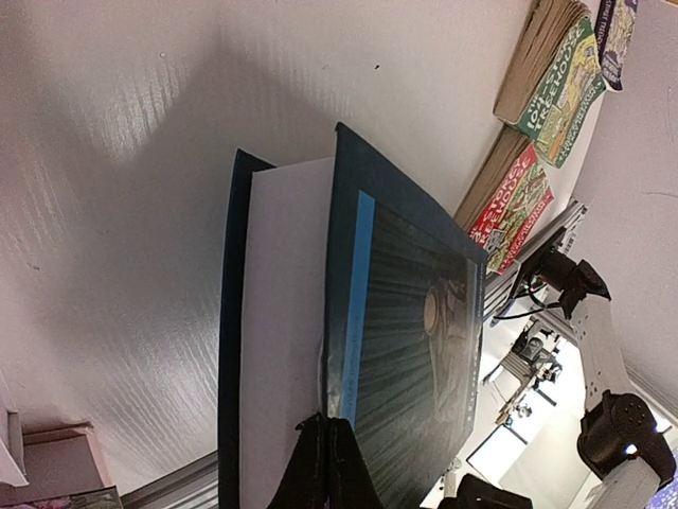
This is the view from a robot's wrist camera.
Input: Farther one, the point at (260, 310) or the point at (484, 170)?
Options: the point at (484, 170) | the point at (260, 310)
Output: the point at (484, 170)
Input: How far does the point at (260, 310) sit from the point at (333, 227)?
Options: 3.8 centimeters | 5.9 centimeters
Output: 3.8 centimeters
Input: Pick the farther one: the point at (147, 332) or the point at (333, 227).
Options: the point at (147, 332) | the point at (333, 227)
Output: the point at (147, 332)
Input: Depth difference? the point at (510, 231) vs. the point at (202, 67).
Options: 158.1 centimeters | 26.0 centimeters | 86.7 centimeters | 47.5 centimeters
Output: 26.0 centimeters
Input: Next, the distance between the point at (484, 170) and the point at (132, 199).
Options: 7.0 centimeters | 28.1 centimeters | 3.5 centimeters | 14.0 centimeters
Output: 28.1 centimeters
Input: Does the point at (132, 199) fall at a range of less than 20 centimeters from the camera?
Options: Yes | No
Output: Yes
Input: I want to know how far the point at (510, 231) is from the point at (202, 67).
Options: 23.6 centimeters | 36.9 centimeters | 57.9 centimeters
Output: 36.9 centimeters
